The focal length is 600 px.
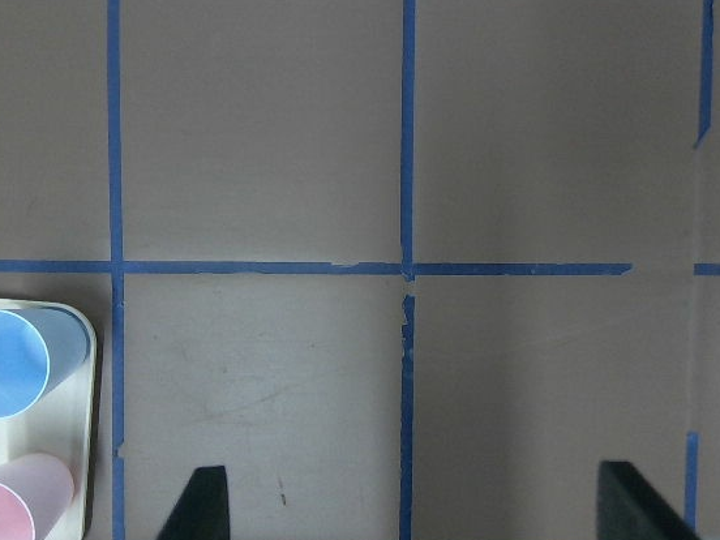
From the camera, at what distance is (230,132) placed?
0.492 m

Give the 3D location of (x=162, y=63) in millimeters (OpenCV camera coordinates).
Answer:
(-160, -168, 489)

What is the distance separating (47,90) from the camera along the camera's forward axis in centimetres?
48.9

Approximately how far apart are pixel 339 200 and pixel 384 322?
0.108 meters

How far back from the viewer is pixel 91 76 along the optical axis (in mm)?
489

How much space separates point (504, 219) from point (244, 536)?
34.3 centimetres

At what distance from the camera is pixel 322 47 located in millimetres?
488

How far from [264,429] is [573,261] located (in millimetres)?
292

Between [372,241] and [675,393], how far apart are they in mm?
283

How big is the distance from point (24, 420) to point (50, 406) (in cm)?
2.5

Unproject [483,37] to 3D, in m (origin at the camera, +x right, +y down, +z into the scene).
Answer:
(0.100, -0.189, 0.488)

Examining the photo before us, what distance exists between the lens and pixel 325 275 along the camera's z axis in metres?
0.500

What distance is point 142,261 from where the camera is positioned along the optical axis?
1.636 feet

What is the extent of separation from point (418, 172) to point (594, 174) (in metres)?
0.145

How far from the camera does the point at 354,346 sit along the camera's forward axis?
50.3 cm

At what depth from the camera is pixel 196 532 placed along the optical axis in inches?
4.71

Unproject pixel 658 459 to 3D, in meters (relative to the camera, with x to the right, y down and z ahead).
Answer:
(0.251, 0.160, 0.510)

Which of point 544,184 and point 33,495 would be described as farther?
point 544,184

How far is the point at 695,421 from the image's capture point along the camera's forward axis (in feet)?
1.667

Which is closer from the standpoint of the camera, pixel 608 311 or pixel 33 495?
pixel 33 495
